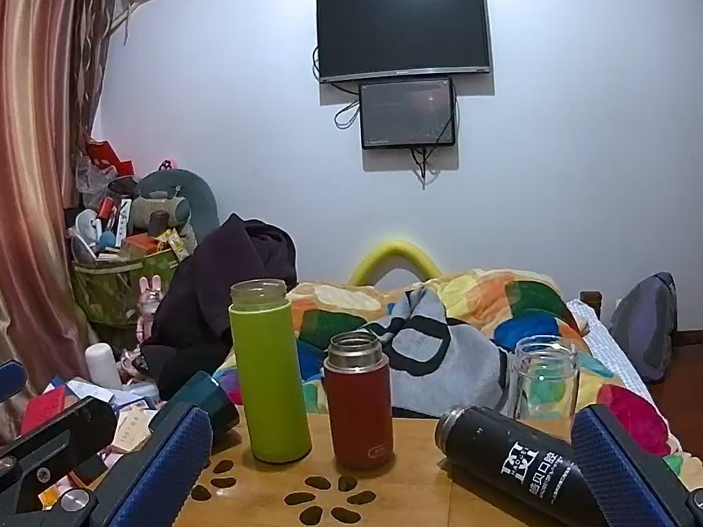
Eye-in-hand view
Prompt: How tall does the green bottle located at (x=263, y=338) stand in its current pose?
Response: 17.5 centimeters

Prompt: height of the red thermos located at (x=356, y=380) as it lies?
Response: 12.7 centimeters

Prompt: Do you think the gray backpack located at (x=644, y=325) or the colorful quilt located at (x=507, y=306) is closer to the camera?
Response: the colorful quilt

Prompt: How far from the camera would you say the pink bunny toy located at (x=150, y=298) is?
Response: 121.3 centimeters

